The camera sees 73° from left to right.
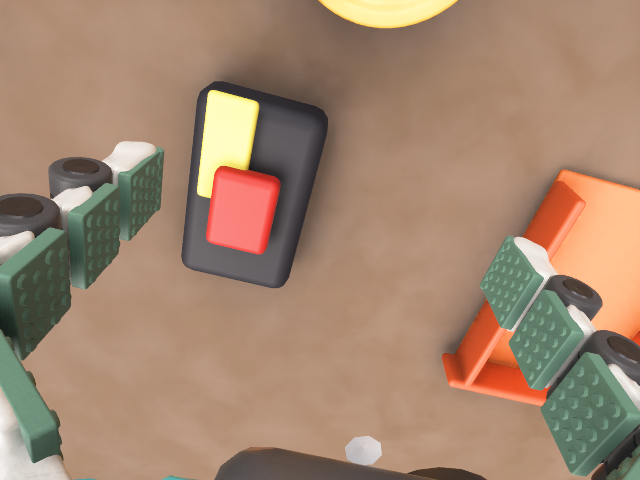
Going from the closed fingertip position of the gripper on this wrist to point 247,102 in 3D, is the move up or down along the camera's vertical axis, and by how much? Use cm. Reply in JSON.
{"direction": "up", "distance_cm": 5.1}

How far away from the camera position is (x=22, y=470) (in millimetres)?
57

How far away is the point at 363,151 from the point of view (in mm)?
222

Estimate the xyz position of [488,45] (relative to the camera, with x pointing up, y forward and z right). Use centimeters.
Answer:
(8.7, 19.5, 7.5)

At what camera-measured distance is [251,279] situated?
234 millimetres

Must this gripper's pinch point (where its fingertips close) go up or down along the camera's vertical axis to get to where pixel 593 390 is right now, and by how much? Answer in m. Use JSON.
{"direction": "down", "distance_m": 0.040}

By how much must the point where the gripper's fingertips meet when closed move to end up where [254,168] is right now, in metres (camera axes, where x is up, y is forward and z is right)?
(0.026, 0.052, -0.035)

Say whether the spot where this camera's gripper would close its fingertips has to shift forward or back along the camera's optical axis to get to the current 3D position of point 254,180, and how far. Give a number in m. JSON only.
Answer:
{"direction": "forward", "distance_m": 0.043}

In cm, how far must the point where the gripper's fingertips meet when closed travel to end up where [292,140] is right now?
6.0

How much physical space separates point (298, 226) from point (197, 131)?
6.5cm

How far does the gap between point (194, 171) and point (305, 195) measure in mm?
53

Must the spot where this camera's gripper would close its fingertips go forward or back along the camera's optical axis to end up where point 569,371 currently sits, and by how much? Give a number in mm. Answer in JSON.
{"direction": "back", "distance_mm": 44}

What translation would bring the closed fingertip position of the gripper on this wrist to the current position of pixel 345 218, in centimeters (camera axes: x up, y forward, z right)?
(0.5, 9.3, 1.0)

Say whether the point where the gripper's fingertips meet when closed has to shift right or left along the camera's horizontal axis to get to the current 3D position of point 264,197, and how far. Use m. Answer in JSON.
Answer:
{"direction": "left", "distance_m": 0.029}

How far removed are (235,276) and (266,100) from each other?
3.70 inches

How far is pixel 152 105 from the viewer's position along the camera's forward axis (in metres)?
0.216

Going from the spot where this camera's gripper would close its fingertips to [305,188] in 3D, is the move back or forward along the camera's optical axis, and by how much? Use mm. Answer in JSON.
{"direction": "forward", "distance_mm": 57}

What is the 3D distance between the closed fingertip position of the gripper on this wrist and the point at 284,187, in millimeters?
62

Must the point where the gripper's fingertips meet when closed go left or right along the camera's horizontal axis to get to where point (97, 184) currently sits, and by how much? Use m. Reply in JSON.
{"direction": "left", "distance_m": 0.061}

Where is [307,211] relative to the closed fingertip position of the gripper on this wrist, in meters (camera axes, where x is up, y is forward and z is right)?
(0.009, 0.092, -0.011)
